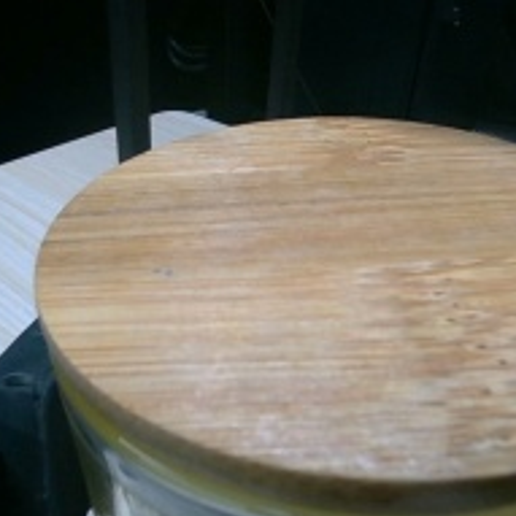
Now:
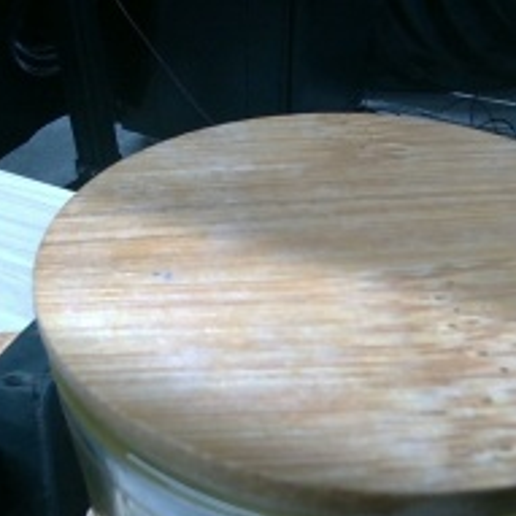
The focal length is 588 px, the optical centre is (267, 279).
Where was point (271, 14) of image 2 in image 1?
[403, 37]
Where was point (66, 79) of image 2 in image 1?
[209, 77]
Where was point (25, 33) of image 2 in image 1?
[181, 33]
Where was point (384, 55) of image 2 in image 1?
[501, 88]
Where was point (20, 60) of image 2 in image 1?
[173, 56]
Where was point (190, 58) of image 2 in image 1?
[322, 69]
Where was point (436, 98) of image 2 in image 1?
out of view
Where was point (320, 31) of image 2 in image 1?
[445, 57]
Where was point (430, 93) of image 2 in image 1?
out of view
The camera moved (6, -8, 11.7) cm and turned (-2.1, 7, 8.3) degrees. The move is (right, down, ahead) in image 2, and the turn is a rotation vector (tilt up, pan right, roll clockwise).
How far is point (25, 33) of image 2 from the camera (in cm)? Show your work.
Match in image 1: (181, 33)
Lens distortion: small
Corrected for the turn = (181, 33) rotated by (2.1, -7, -8.3) degrees = (66, 21)
Disparity in x = 66 − 25 = 41 px
Pixels from centre = 66 − 267 = -201 px
Depth = (focal length × move right − pixels from centre × move ahead) / disparity = (588 × 6 − (-201) × 11.7) / 41 = (3528 − (-2351.7)) / 41 = 5879.7 / 41 = 143.4 cm
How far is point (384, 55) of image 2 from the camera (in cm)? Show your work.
Match in image 1: (501, 88)
Lens distortion: small
Corrected for the turn = (501, 88) rotated by (2.1, -7, -8.3) degrees = (394, 45)
Disparity in x = 394 − 384 = 10 px
Pixels from centre = 394 − 267 = 127 px
Depth = (focal length × move right − pixels from centre × move ahead) / disparity = (588 × 6 − 127 × 11.7) / 10 = (3528 − 1485.9) / 10 = 2042.1 / 10 = 204.2 cm
